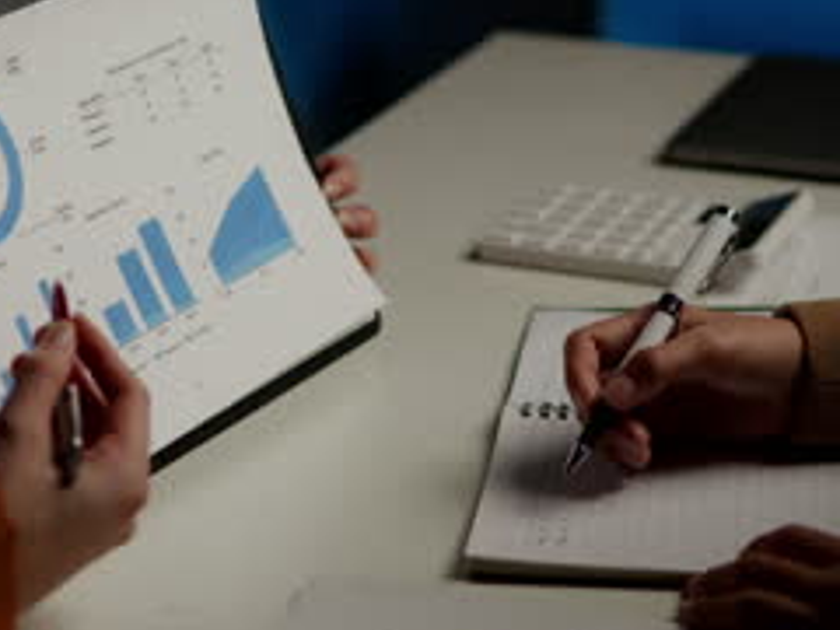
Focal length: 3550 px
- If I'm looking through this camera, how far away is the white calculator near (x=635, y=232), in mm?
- Approximately 1736 millimeters.
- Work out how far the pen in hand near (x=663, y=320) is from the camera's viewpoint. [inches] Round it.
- Approximately 60 inches.
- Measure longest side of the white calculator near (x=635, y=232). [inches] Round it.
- Approximately 6 inches.
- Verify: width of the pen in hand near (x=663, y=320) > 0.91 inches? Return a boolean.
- False
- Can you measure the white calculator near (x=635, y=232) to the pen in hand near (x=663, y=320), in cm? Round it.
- Approximately 22 centimeters.
